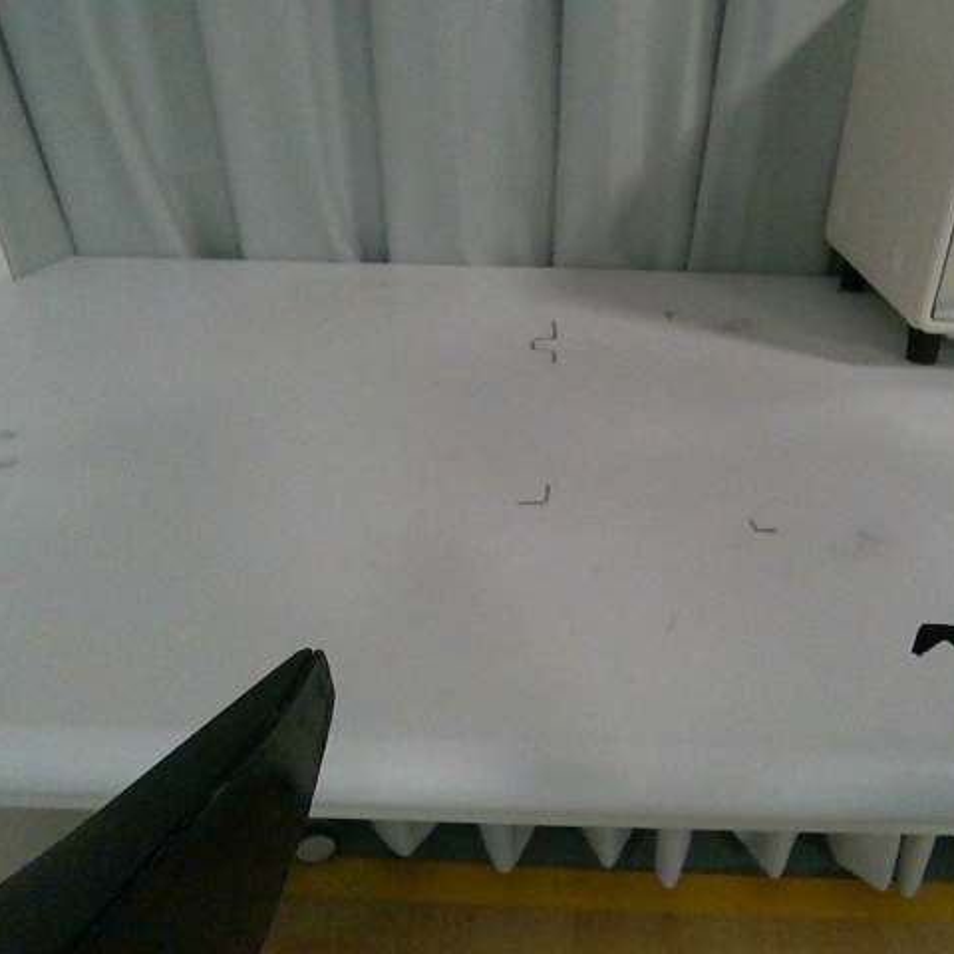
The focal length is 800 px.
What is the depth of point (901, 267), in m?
0.50
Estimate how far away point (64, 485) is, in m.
0.38
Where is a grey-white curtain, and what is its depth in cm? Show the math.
Position in the image: (428, 120)
Endpoints: (38, 136), (837, 136)
Apparent span = 837 - 38 = 799 px
True span ≈ 62.4 cm
Distance from the camera = focal length × true span / apparent span = 800 × 62.4 / 799 = 62.5 cm
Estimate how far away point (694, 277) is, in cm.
67.5
